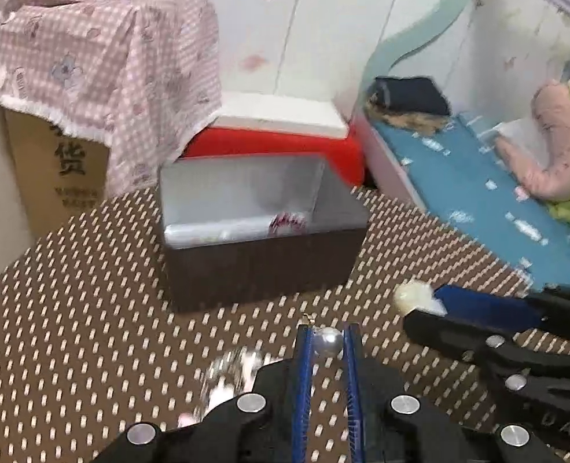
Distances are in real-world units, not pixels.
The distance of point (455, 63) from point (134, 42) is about 145cm.
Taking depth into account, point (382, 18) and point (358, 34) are 13cm apart.
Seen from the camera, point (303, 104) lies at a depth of 150cm.
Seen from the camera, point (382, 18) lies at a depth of 133cm.
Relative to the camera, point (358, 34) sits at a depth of 138cm.
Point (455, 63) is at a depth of 146cm.
